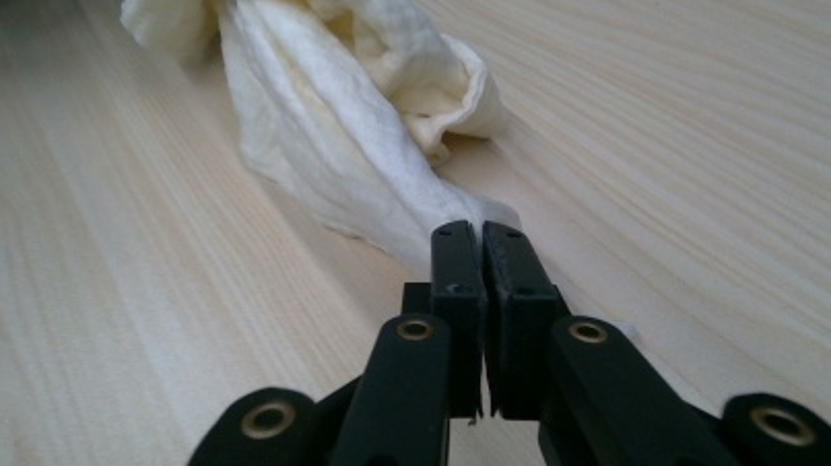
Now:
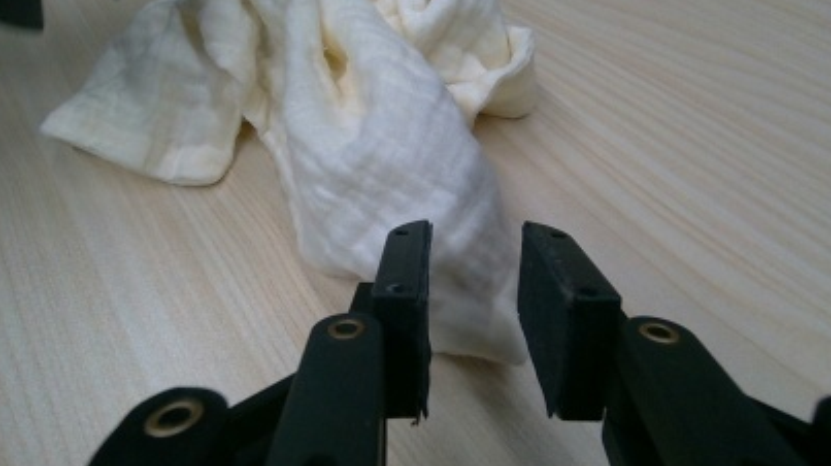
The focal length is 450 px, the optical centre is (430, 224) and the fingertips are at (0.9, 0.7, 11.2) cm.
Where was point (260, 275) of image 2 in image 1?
[263, 285]
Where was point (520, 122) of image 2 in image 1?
[504, 137]
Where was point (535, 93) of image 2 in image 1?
[504, 116]
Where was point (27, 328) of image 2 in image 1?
[54, 340]
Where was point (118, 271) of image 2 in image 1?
[134, 285]
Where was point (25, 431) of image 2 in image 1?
[53, 432]
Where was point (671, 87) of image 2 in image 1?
[650, 96]
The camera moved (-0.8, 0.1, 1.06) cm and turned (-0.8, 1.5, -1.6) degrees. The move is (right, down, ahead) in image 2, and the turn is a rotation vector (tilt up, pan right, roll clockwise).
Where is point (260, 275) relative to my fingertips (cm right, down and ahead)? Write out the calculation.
Same point in image 1: (263, 285)
Lens distortion: small
With the camera's turn undone = (263, 285) rotated by (0.8, -1.5, 1.6) degrees = (248, 274)
Shift in x = 248 - 260 = -12 px
Pixels from centre = 248 - 430 = -182 px
Depth = (focal length * move right - pixels from centre * move ahead) / shift = (450 * (-0.8) - (-182) * 1.06) / (-12) = (-360 - (-192.92)) / (-12) = -167.08 / (-12) = 13.9 cm
Right of the camera = (x - centre x) * depth / focal length = (260 - 430) * 13.9 / 450 = -5.3 cm
Down from the camera = (y - centre y) * depth / focal length = (275 - 224) * 13.9 / 450 = 1.6 cm
From the fingertips = (right, down, depth) - fingertips = (-5.3, 1.6, 13.9) - (0.9, 0.7, 11.2) = (-6.2, 0.9, 2.7) cm
Between the fingers? no
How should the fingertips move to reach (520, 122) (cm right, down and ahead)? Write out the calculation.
Same point in image 1: (504, 137)
Lens distortion: small
With the camera's turn undone = (504, 137) rotated by (0.8, -1.5, 1.6) degrees = (495, 133)
Shift in x = 495 - 520 = -25 px
Pixels from centre = 495 - 430 = 65 px
Depth = (focal length * move right - pixels from centre * move ahead) / shift = (450 * (-0.8) - 65 * 1.06) / (-25) = (-360 - 68.9) / (-25) = -428.9 / (-25) = 17.2 cm
Right of the camera = (x - centre x) * depth / focal length = (520 - 430) * 17.2 / 450 = 3.4 cm
Down from the camera = (y - centre y) * depth / focal length = (122 - 224) * 17.2 / 450 = -3.9 cm
From the fingertips = (right, down, depth) - fingertips = (3.4, -3.9, 17.2) - (0.9, 0.7, 11.2) = (2.5, -4.6, 6.0) cm
Between the fingers? no
